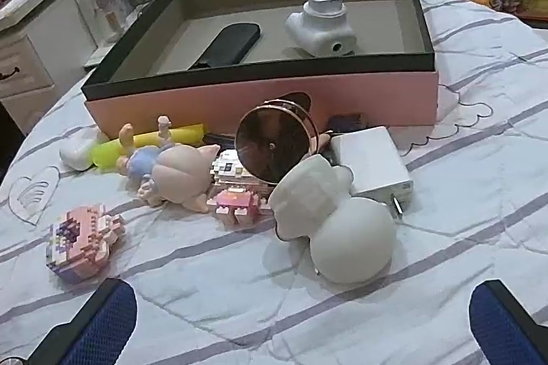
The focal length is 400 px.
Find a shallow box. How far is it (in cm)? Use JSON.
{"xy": [388, 81], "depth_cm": 25.9}
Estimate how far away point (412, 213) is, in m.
0.23
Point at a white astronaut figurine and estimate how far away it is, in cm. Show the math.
Pixel: (320, 29)
Edge pixels: (287, 31), (346, 12)
Size in pixels = √((346 − 287)² + (31 − 12)²) = 62 px
Actual size ≈ 5.5 cm
Depth = focal length × actual size / size in pixels = 400 × 5.5 / 62 = 35.5 cm
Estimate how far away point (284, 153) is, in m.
0.22
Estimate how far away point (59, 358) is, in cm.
6.8
